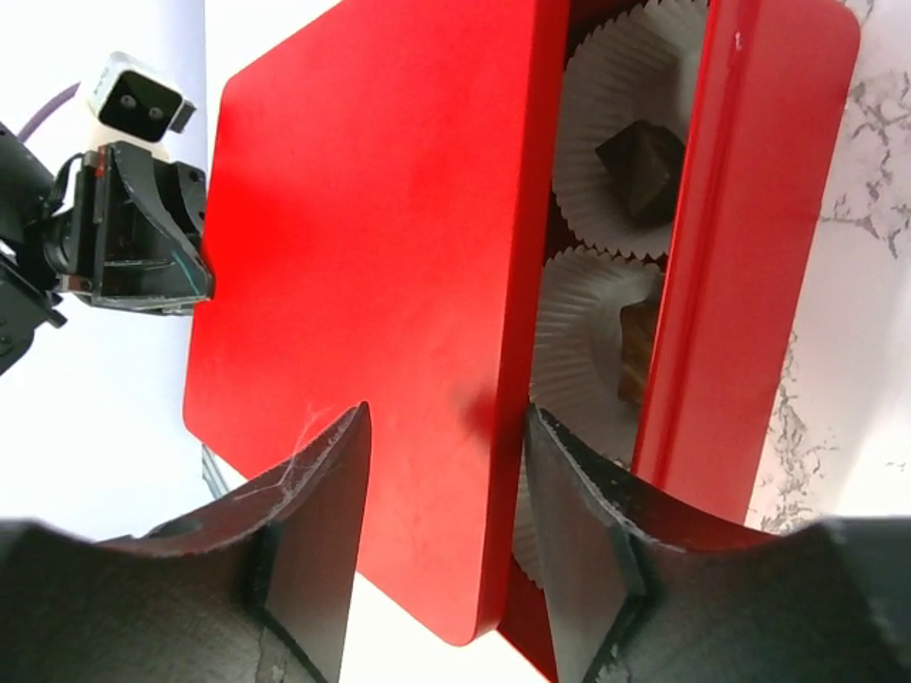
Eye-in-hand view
Query: If you cut the picture in two and binned the half with the dark chocolate at (641, 164), which half, left or right, did you bin? Return JSON.
Result: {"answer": "right"}
Query: Horizontally speaking, is the red lid at (370, 242) between the dark chocolate at (641, 164) and the left edge of the image? Return JSON.
Result: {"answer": "yes"}
